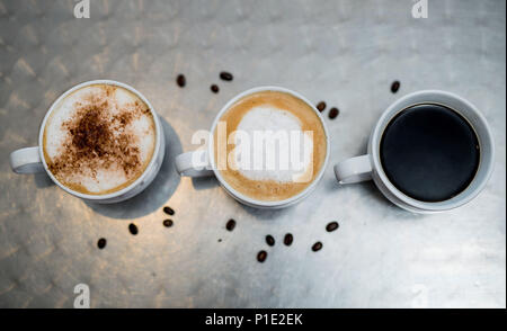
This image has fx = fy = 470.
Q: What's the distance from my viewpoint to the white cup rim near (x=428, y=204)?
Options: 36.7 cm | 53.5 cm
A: 36.7 cm
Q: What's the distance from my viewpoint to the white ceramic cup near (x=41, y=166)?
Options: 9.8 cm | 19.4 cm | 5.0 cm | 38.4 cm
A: 38.4 cm
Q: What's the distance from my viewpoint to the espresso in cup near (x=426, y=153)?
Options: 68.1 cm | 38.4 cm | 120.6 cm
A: 38.4 cm
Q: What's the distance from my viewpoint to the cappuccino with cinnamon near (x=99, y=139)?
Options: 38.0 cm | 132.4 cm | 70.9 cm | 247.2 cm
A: 38.0 cm
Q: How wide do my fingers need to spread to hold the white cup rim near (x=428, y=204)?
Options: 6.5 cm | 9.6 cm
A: 9.6 cm
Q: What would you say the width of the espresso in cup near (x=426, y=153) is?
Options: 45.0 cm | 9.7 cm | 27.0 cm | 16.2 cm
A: 9.7 cm
